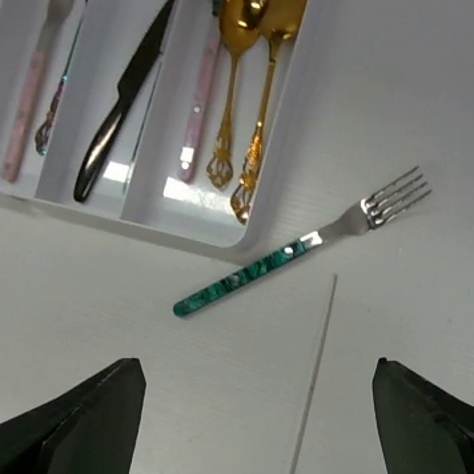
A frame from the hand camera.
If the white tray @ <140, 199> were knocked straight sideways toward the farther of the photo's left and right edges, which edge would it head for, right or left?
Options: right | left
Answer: right
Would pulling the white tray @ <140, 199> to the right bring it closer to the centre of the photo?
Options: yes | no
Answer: yes
